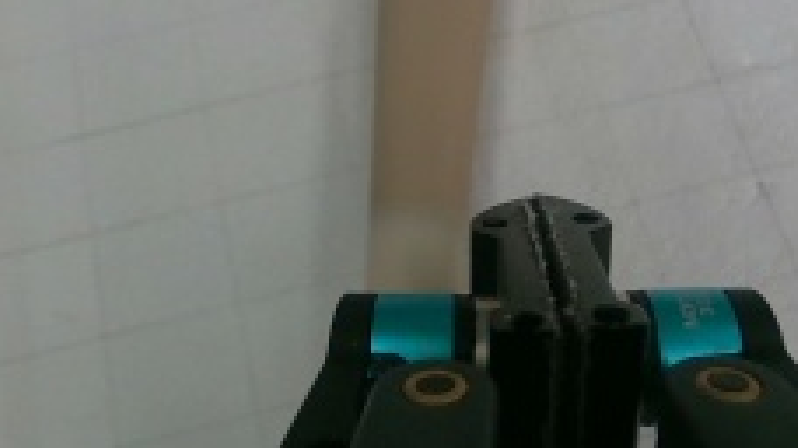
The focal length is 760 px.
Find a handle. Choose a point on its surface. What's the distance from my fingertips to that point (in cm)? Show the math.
Where the fingertips would meet: pixel (515, 295), depth ≈ 11.2 cm
Handle: pixel (442, 12), depth ≈ 14.9 cm
Ahead = object depth - fingertip depth = 14.9 - 11.2 = 3.7 cm
Right of the fingertips ≈ -1.1 cm
Down from the fingertips ≈ -5.3 cm
Distance = √(ahead² + right² + down²) = √(3.7² + (-1.1)² + (-5.3)²) = 6.6 cm
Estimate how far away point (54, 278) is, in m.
0.135
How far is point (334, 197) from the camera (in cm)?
13.8
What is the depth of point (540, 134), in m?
0.141
